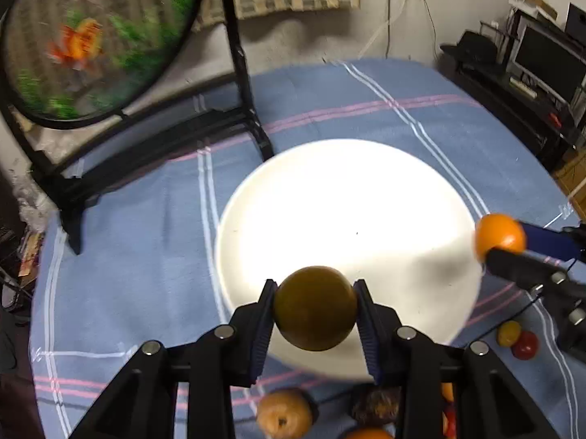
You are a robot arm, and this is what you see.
Q: What is the direct line distance between the black stand @ (155, 150) and the small orange @ (498, 230)? Round it.
A: approximately 0.40 m
Q: Does the olive-green round fruit @ (315, 304) measure less than 0.07 m from side to side? (Y/N)
A: Y
Q: How far away does the black stand @ (155, 150) sit from the point where this was shot? Round it.
A: approximately 0.30 m
Q: Can you tell how far the small orange @ (498, 230) is from the camera? Round it.
A: approximately 0.12 m
Q: What's farther from the viewpoint: the olive-green round fruit @ (315, 304) or the tan round fruit @ (283, 417)?
A: the tan round fruit
